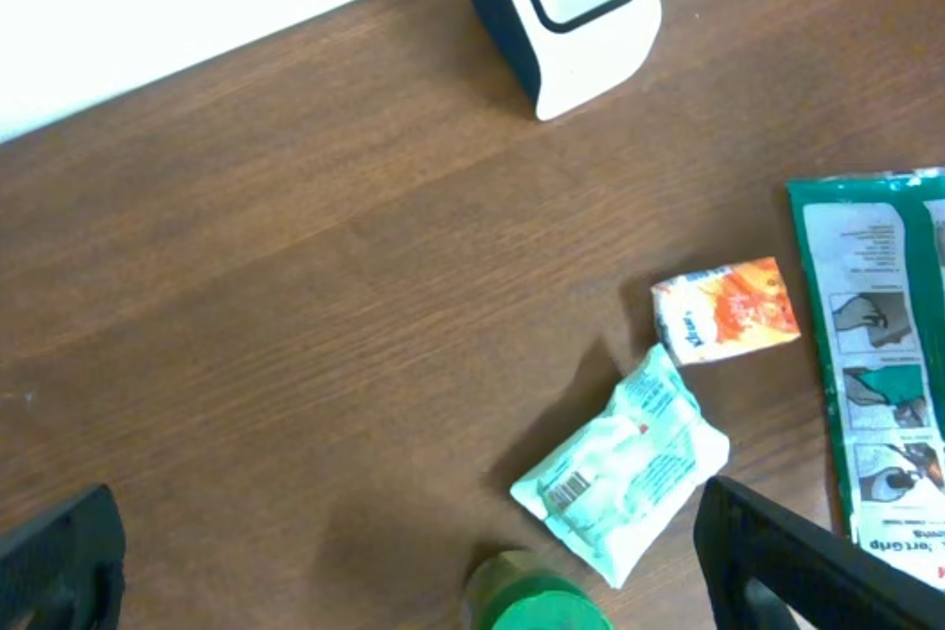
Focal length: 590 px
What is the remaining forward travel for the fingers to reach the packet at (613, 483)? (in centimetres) Approximately 19.0 centimetres.
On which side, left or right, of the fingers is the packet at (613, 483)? Right.
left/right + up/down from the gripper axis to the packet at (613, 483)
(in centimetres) 11.7 centimetres right, 16.9 centimetres down.
